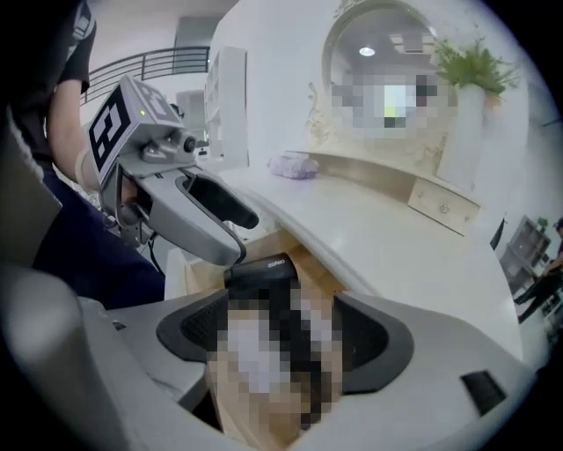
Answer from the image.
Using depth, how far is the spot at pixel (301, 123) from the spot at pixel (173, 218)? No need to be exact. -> Approx. 0.72 m
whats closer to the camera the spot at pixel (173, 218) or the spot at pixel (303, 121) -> The spot at pixel (173, 218)
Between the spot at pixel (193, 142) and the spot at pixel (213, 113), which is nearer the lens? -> The spot at pixel (193, 142)
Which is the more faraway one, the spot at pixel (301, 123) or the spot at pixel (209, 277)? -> The spot at pixel (301, 123)
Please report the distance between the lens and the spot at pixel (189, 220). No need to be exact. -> Approx. 0.08 m
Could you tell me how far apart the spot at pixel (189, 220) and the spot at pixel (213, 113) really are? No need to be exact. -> Approx. 1.69 m
